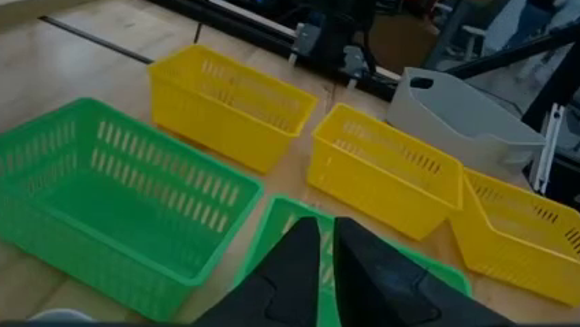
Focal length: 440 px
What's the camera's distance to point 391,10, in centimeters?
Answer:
52.9 centimeters.
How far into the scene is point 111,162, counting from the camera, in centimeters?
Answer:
33.4 centimeters.
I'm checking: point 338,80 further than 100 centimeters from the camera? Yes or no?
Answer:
No.
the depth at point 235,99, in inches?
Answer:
19.7 inches.
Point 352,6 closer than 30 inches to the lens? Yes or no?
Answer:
Yes.
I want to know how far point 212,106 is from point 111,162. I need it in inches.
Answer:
4.1 inches.
